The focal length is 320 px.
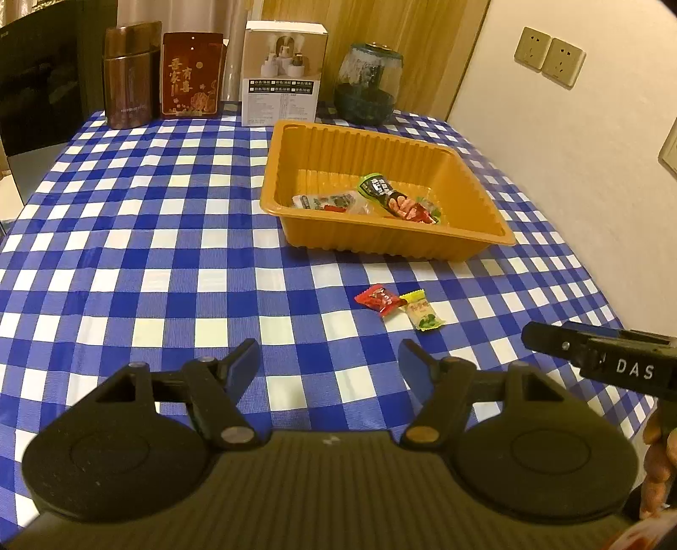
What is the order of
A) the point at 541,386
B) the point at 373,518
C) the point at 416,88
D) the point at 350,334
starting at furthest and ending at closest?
1. the point at 416,88
2. the point at 350,334
3. the point at 541,386
4. the point at 373,518

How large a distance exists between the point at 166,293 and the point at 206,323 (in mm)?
49

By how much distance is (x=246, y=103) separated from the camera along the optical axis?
1.563 ft

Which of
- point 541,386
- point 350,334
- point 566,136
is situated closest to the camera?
point 541,386

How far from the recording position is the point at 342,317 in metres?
0.28

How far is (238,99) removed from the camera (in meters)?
0.58

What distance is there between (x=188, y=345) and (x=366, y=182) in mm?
292

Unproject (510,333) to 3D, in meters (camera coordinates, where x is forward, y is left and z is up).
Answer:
(0.296, -0.196, -0.072)

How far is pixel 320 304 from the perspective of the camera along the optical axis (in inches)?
11.21

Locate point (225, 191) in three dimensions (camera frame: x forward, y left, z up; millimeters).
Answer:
(371, 130, 95)

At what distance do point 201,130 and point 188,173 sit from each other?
14.2cm

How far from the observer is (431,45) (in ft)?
1.87

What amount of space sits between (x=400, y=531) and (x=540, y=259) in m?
0.49

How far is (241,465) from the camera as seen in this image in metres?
0.05

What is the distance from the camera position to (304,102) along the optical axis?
0.49 m

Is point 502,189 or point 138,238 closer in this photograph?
point 138,238

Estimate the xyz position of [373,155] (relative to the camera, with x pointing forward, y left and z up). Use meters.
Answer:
(0.427, -0.062, 0.159)

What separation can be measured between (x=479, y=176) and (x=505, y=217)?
0.12m

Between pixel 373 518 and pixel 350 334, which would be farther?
pixel 350 334

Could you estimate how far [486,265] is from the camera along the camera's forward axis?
14.36 inches

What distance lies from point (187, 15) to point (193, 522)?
1.56 meters

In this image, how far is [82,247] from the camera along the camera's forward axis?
0.853ft
